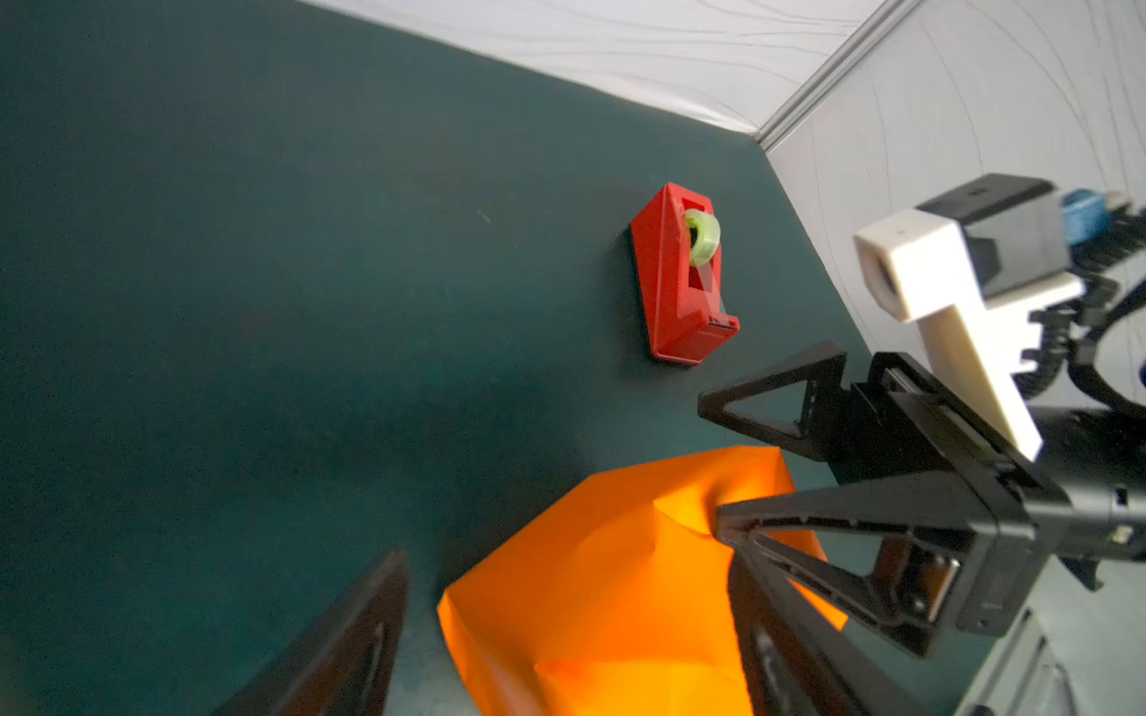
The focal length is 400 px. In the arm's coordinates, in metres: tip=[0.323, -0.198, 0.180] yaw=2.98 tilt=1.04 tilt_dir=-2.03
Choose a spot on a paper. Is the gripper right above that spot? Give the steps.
Paper: at (607, 589)
Going straight down, the gripper lands at: (424, 582)
Offset right in the image ~ 0.039 m
Offset up in the image ~ -0.003 m
Image right, in the arm's axes = (cos(yaw), sin(yaw)) = (cos(2.98), sin(2.98)) = (-0.987, 0.161)
Image up, in the arm's axes = (-sin(yaw), cos(yaw)) = (-0.161, -0.987)
Move = offset right * image right + offset up * image up = 0.039 * (-0.987, 0.161) + (-0.003) * (-0.161, -0.987) = (-0.038, 0.009) m
New position = tip + move = (0.323, -0.198) + (-0.038, 0.009) = (0.285, -0.189) m
Distance to move = sqrt((-0.038)**2 + 0.009**2) = 0.039 m
Lined up (within 0.02 m)? 0.039 >= 0.02, so no
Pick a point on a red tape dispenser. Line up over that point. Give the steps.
Red tape dispenser: at (679, 279)
Going straight down, the gripper lands at: (424, 582)
Offset right in the image ~ 0.176 m
Offset up in the image ~ 0.221 m
Image right, in the arm's axes = (cos(yaw), sin(yaw)) = (cos(2.98), sin(2.98)) = (-0.987, 0.161)
Image up, in the arm's axes = (-sin(yaw), cos(yaw)) = (-0.161, -0.987)
Move = offset right * image right + offset up * image up = 0.176 * (-0.987, 0.161) + 0.221 * (-0.161, -0.987) = (-0.209, -0.190) m
New position = tip + move = (0.323, -0.198) + (-0.209, -0.190) = (0.114, -0.388) m
Distance to move = sqrt((-0.209)**2 + (-0.190)**2) = 0.282 m
Already lined up (within 0.02 m)? 0.282 >= 0.02, so no
